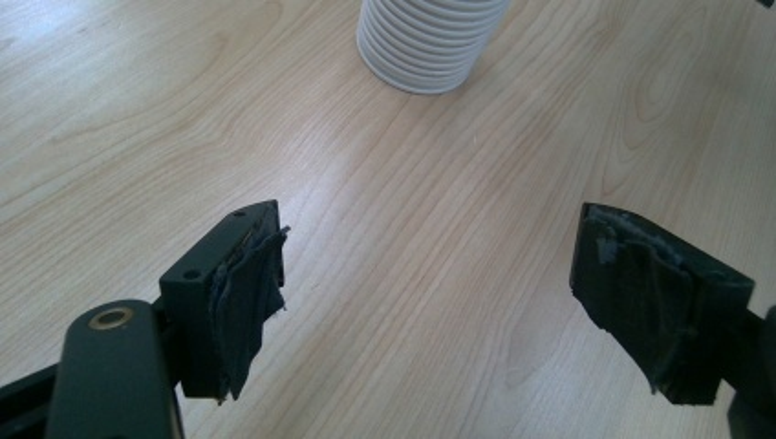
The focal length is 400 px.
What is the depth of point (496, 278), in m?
0.20
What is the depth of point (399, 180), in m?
0.20
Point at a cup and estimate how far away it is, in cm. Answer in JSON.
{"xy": [421, 37], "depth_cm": 19.6}
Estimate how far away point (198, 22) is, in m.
0.22
